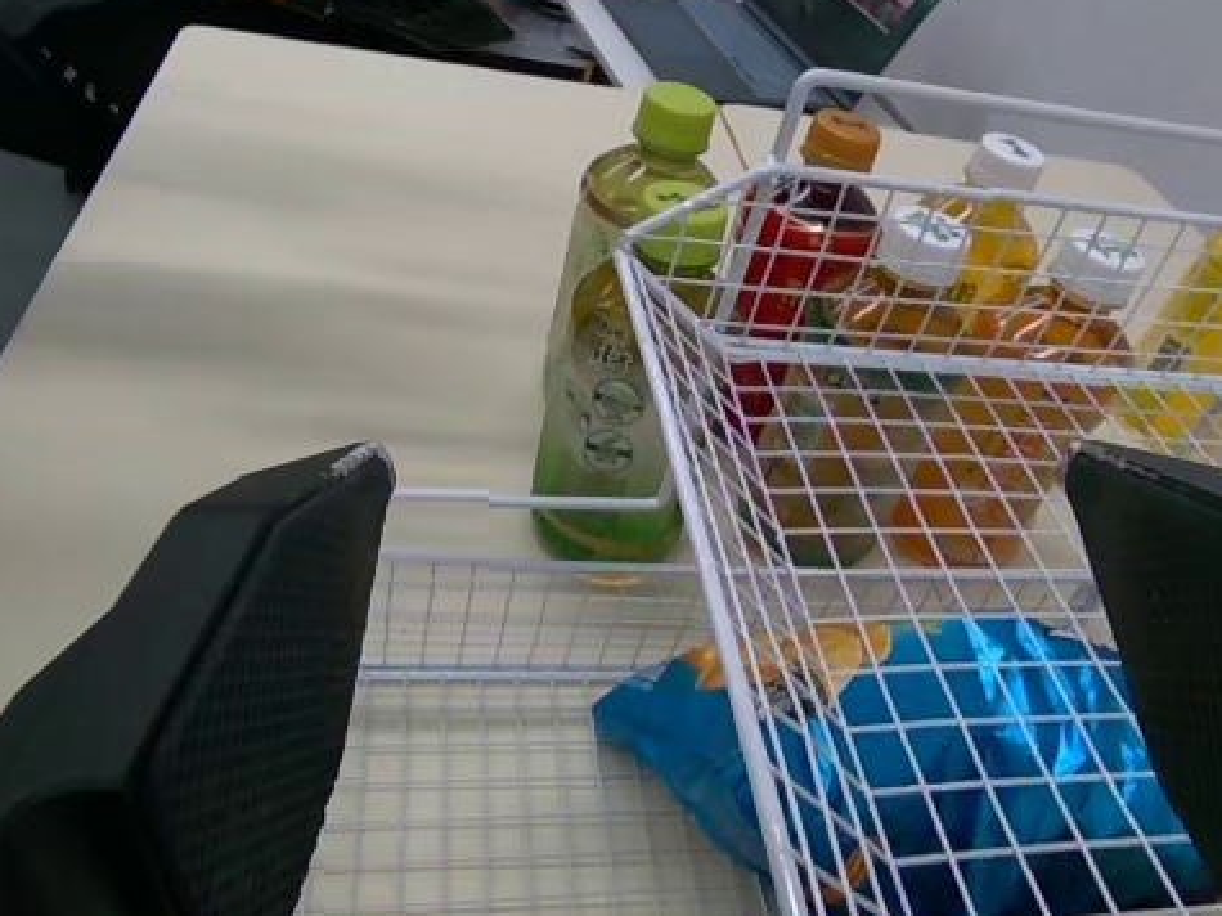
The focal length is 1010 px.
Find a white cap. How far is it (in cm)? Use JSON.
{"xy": [919, 240], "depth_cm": 32.9}
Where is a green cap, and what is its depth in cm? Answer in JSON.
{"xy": [680, 117], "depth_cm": 30.7}
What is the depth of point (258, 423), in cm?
40.5
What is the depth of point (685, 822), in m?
0.30
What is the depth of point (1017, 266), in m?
0.38
